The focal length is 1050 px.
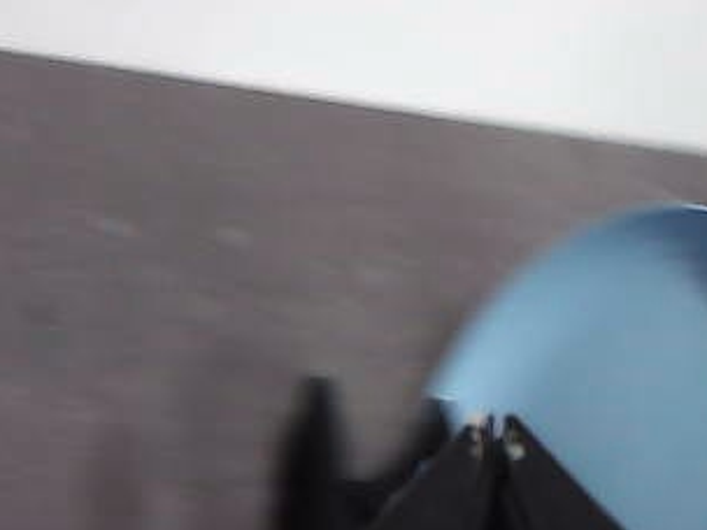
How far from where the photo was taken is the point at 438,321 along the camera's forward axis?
1.929 feet

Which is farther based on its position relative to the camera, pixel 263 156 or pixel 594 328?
pixel 263 156

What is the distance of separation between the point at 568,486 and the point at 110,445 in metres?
0.385

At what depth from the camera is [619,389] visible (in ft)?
1.301

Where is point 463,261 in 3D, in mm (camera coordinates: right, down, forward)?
(67, -2, 641)

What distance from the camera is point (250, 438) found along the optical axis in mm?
486

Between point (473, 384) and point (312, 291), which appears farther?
point (312, 291)

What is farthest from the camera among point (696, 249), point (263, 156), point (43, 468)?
point (263, 156)

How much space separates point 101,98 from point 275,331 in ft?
0.786

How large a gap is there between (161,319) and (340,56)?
30.8 centimetres

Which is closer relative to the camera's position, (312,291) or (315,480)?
(315,480)

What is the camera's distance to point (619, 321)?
40.7 centimetres

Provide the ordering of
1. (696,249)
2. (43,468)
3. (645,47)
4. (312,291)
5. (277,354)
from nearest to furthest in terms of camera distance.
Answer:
(696,249) → (43,468) → (277,354) → (312,291) → (645,47)

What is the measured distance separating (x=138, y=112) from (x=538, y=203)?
26.9 centimetres

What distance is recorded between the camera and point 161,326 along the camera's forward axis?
1.759 feet

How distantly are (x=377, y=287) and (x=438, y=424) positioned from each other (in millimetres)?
190

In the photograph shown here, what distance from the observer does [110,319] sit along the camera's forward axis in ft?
1.749

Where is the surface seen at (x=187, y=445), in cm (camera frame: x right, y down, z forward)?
(-7.1, 7.8, 47.5)

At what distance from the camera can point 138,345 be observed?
0.521 meters

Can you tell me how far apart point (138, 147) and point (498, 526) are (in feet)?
1.900

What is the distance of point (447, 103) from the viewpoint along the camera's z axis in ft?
2.661

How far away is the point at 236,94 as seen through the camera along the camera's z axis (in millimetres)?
751

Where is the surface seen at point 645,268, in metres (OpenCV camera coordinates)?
(0.114, 0.002, 0.403)
